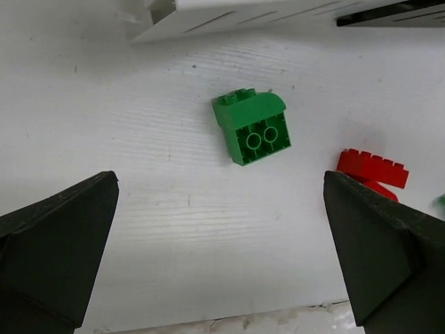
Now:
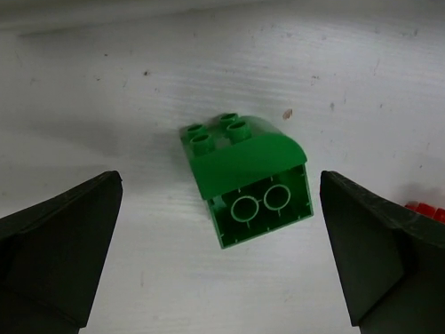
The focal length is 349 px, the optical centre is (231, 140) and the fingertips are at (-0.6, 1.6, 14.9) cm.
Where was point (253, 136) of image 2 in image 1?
[257, 94]
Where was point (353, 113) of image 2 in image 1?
[305, 91]
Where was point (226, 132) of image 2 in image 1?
[242, 94]
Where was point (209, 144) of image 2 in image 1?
[234, 98]
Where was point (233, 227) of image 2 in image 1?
[247, 153]
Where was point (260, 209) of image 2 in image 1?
[262, 141]
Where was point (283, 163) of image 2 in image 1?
[272, 111]
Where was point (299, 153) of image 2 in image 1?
[281, 104]
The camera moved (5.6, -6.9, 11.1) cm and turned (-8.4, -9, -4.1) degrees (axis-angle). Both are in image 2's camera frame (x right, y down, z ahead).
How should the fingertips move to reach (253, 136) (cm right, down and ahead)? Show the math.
Same point in image 1: (257, 94)
Lens distortion: small
Corrected for the turn = (257, 94) rotated by (8.4, 9, 4.1) degrees = (320, 43)
Shift in y = 43 - 136 = -93 px
Pixels from centre = 43 - 140 = -97 px
Depth = (focal length · move down - pixels from centre · move ahead) / shift = (349 · (-6.9) - (-97) · 11.1) / (-93) = (-2408.1 - (-1076.7)) / (-93) = -1331.4 / (-93) = 14.3 cm
Right of the camera = (x - centre x) · depth / focal length = (253 - 231) · 14.3 / 349 = 0.9 cm
Down from the camera = (y - centre y) · depth / focal length = (136 - 140) · 14.3 / 349 = -0.2 cm
From the fingertips = (right, down, depth) - fingertips = (0.9, -0.2, 14.3) - (-0.6, 1.6, 14.9) = (1.5, -1.8, -0.6) cm
If I closed now, would that point be between the fingertips? maybe
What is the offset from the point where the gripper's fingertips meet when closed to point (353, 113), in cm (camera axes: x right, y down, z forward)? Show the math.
Same point in image 1: (305, 91)
Lens distortion: small
Corrected for the turn = (305, 91) rotated by (8.4, 9, 4.1) degrees = (374, 41)
Shift in y = 41 - 113 = -72 px
Pixels from centre = 41 - 140 = -99 px
Depth = (focal length · move down - pixels from centre · move ahead) / shift = (349 · (-6.9) - (-99) · 11.1) / (-72) = (-2408.1 - (-1098.9)) / (-72) = -1309.2 / (-72) = 18.2 cm
Right of the camera = (x - centre x) · depth / focal length = (353 - 231) · 18.2 / 349 = 6.4 cm
Down from the camera = (y - centre y) · depth / focal length = (113 - 140) · 18.2 / 349 = -1.4 cm
From the fingertips = (right, down, depth) - fingertips = (6.4, -1.4, 18.2) - (-0.6, 1.6, 14.9) = (7.0, -3.0, 3.3) cm
If I closed now, would that point be between the fingertips? no
